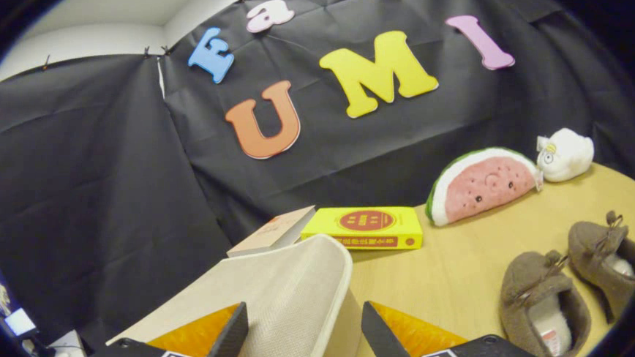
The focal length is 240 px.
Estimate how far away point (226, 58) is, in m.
0.86
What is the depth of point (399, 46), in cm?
63.3
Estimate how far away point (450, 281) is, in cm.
29.8
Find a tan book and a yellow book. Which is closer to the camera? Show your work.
Tan book: pixel (276, 235), depth ≈ 55.4 cm
Yellow book: pixel (367, 227), depth ≈ 48.7 cm
Compare the depths: 48.7 < 55.4
Answer: yellow book
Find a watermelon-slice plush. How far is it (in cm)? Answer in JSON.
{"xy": [491, 175], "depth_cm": 40.6}
